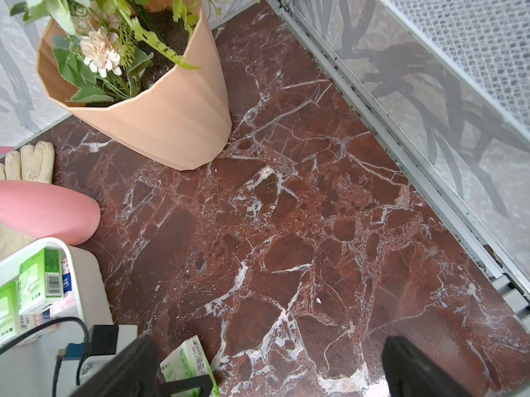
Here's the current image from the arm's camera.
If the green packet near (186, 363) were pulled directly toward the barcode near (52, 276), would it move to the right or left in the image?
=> Left.
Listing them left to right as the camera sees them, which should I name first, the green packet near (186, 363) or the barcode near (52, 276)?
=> The barcode.
